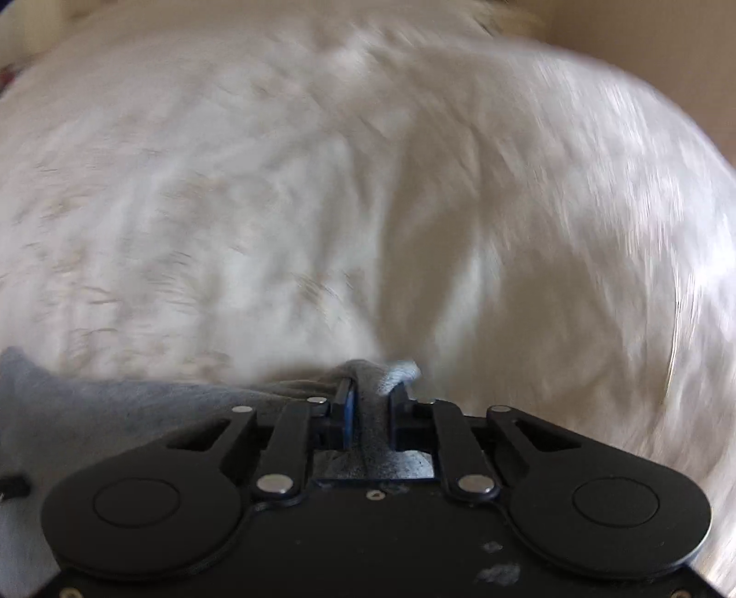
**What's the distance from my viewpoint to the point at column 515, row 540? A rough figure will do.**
4cm

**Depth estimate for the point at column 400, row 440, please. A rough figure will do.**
10cm

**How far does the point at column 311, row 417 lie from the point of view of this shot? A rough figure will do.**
9cm

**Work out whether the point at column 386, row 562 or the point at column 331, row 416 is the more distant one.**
The point at column 331, row 416

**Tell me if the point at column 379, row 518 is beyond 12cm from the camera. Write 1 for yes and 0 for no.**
0

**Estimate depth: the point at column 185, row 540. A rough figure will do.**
4cm

